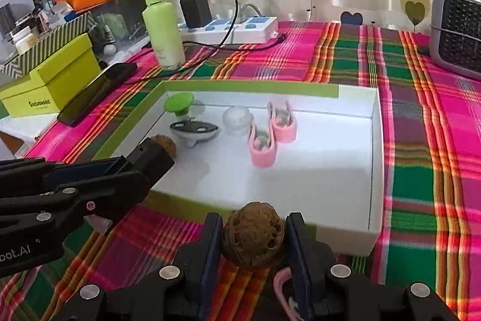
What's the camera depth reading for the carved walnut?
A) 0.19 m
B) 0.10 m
B)
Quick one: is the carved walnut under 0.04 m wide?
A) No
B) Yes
B)
